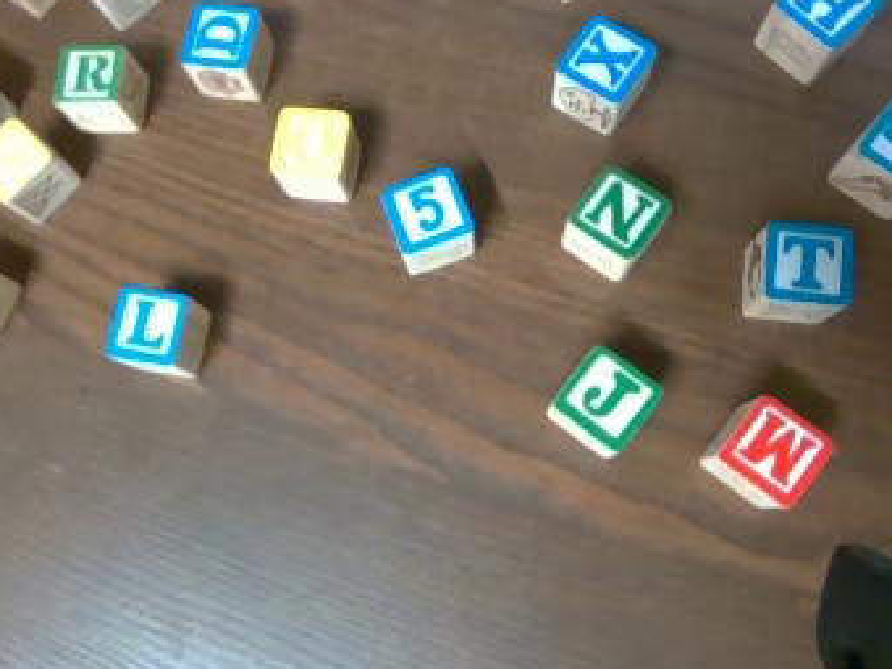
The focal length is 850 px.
**Leave the leftmost of the two items and take the other. Which one gets taken, the yellow cube seen at (x=313, y=148) or the green-edged cube seen at (x=617, y=219)?**
the green-edged cube

**If a person has spotted the yellow cube seen at (x=313, y=148), is looking rightward in the picture the right advice for finding the blue-framed cube seen at (x=607, y=64)?**
yes

